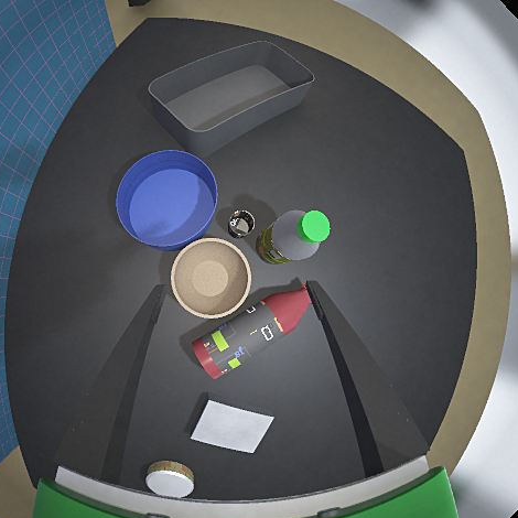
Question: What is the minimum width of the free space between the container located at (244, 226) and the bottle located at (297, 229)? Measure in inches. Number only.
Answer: 0.6

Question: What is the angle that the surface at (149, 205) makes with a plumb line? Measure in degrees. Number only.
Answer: 90

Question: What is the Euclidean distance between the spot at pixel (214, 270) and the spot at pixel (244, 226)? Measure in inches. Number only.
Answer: 3.0

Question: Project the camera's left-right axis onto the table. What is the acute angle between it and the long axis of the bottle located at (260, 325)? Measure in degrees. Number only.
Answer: 31

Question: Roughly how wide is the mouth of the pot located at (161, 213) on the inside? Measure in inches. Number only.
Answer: 5.1

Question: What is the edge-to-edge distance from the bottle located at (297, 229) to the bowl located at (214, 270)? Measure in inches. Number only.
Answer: 1.1

